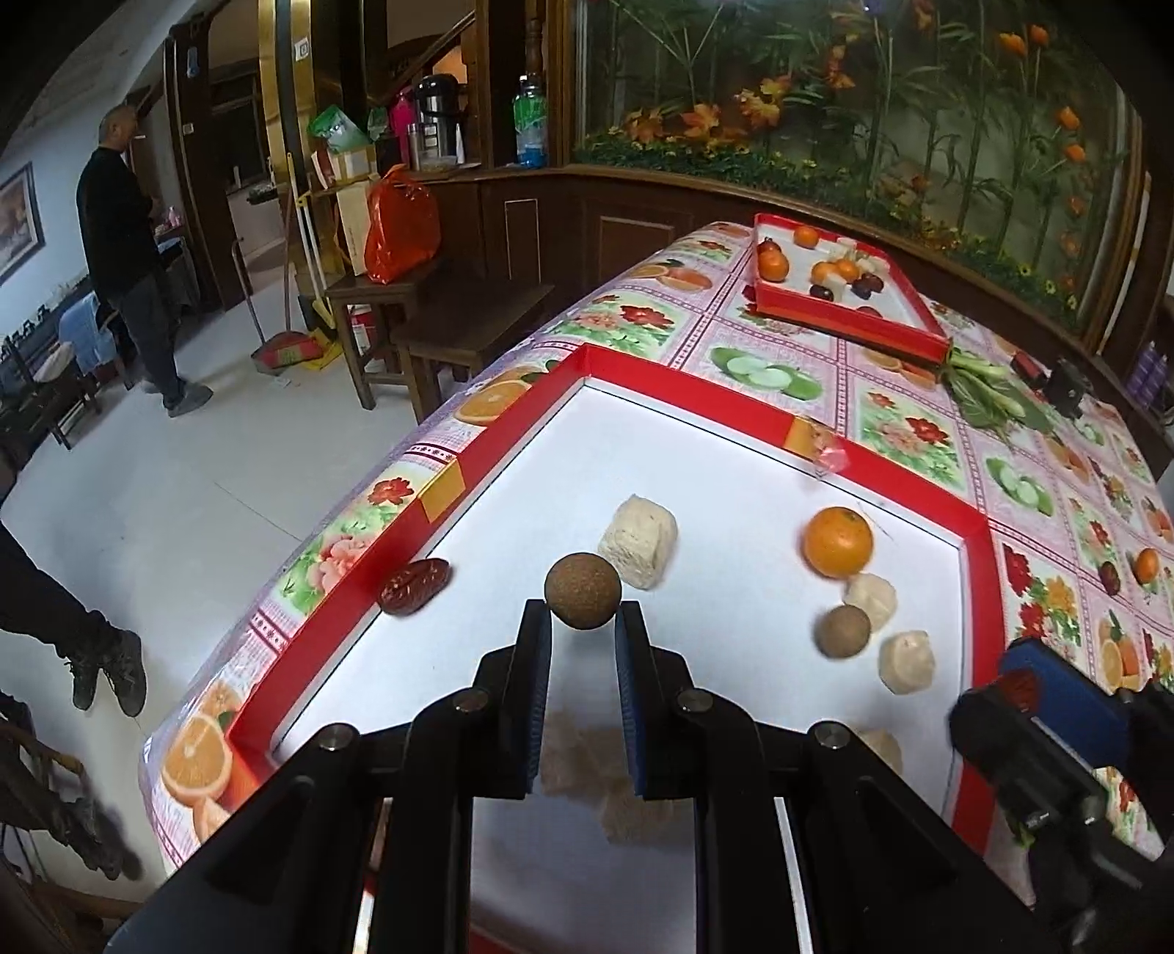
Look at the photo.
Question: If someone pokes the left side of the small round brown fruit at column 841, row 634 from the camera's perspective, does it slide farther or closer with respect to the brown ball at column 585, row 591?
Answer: farther

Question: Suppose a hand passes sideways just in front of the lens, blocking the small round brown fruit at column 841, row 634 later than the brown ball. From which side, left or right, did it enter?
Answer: left

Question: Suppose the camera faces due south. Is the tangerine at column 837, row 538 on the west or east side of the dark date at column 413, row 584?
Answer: west

